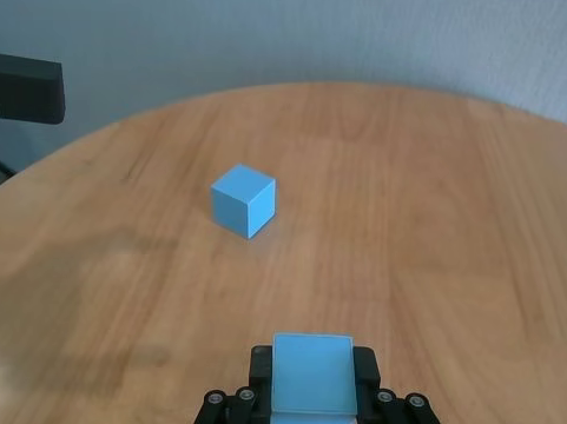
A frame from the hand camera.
- How wide do my fingers need to spread to hold the light blue matte cube at <244, 194> (centimeters)? Number only.
= 4.5
- Work out how far the light blue block at <315, 403> is from the camera's viewpoint. Answer in centimeters. Number only.
= 14.8
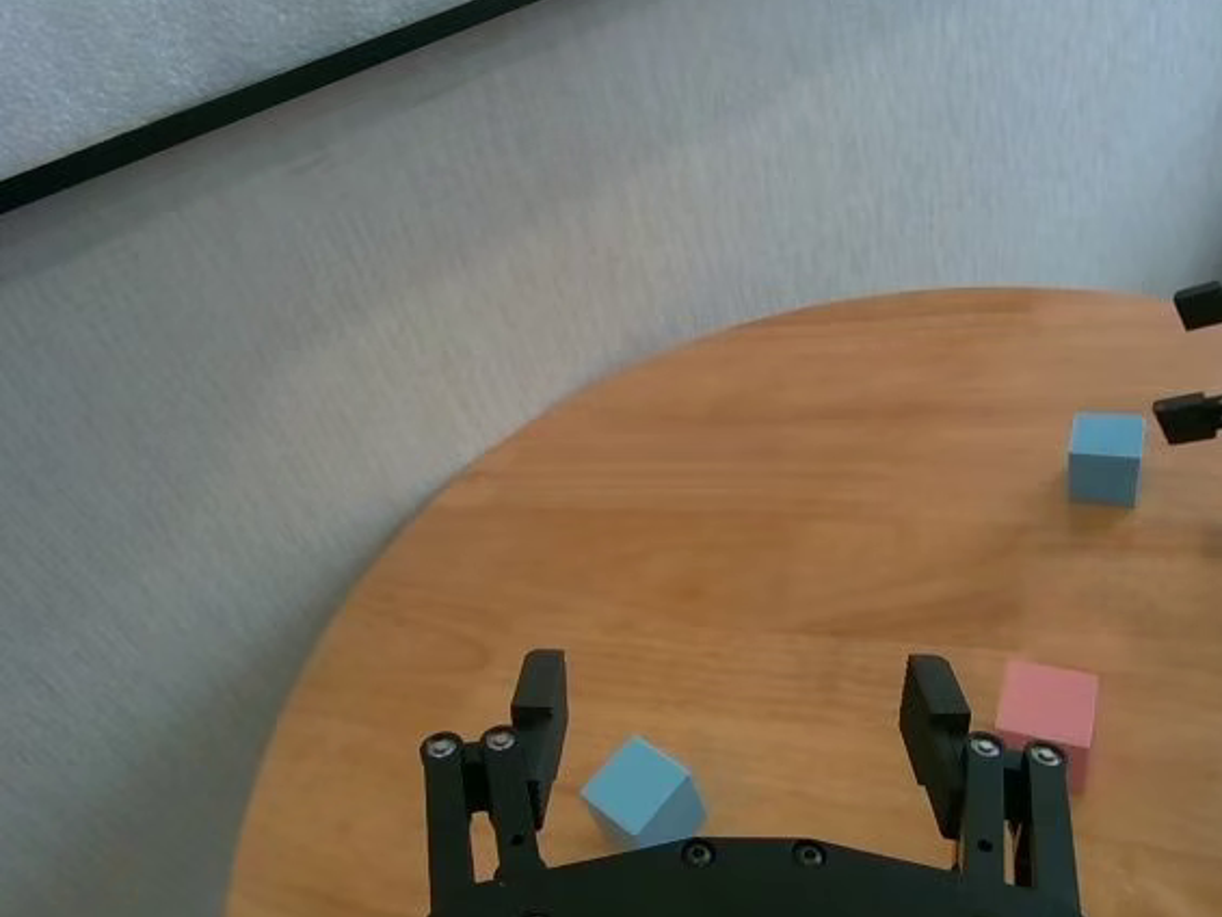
- Work out how far the light blue matte cube at <1104, 453> is from the camera's viewpoint. Answer in centimeters. Number only.
= 37.6
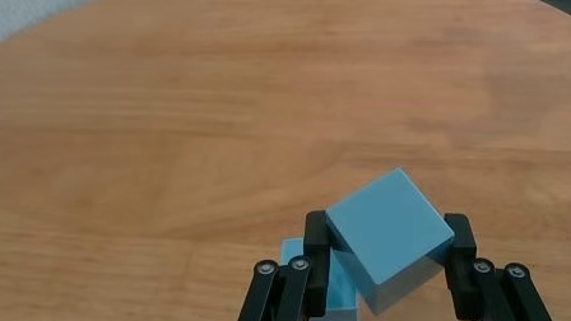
- Work out how far the blue block at <394, 238> is from the camera's viewpoint. Answer in centimeters. Number only.
= 15.7
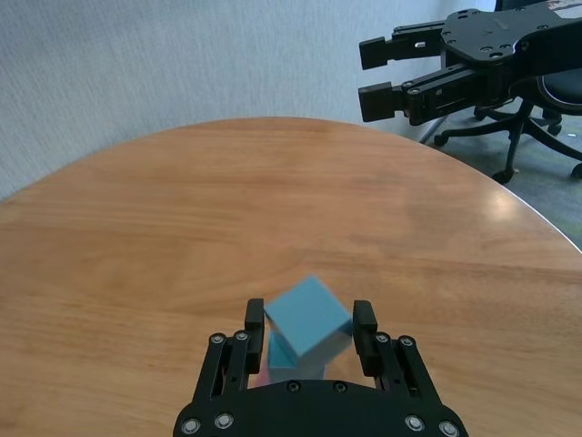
- Work out how far the blue block at <312, 322> is from the camera's viewpoint. Answer in centimeters. Number only.
= 16.3
